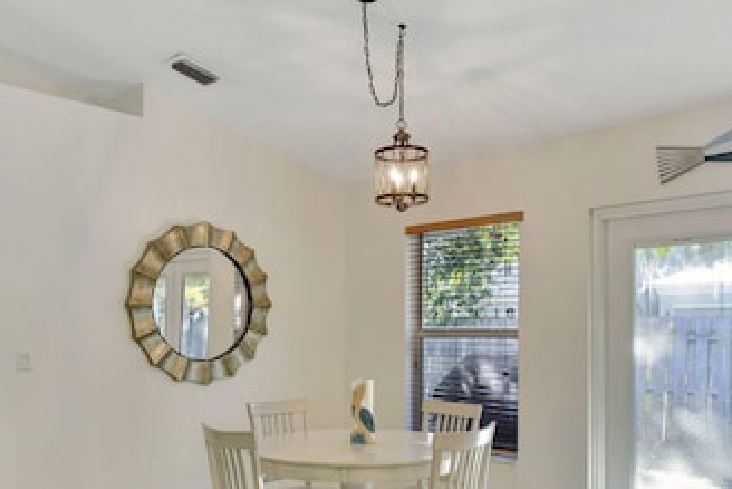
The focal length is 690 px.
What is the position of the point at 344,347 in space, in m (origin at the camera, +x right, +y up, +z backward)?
(-0.17, -0.82, -5.39)

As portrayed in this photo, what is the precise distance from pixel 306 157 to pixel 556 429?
2.59 m

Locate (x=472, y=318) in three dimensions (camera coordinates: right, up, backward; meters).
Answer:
(0.72, -0.51, -4.68)

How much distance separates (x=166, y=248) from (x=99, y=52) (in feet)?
3.83

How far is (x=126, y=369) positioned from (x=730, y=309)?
3.44 metres

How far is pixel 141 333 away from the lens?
4.15 meters

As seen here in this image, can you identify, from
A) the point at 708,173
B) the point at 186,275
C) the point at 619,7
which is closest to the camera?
the point at 619,7

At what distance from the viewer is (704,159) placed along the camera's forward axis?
3.72 meters

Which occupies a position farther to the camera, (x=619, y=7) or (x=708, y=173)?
(x=708, y=173)

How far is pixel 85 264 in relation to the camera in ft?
13.1

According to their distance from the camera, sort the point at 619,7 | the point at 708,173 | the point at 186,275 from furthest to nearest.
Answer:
the point at 186,275, the point at 708,173, the point at 619,7

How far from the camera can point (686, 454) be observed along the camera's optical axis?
3.73 m

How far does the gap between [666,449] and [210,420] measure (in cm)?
281

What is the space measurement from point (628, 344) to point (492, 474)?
1228 mm

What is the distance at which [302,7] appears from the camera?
3272 millimetres

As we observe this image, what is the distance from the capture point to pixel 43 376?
377 centimetres

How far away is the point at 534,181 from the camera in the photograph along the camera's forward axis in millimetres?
4375

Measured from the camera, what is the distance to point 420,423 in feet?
16.2

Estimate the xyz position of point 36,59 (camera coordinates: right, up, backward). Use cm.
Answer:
(-191, 106, -414)

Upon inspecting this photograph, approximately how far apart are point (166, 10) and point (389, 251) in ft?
7.68

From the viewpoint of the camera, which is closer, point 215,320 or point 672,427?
point 672,427

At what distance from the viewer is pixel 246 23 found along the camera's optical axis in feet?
11.5

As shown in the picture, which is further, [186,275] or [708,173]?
[186,275]
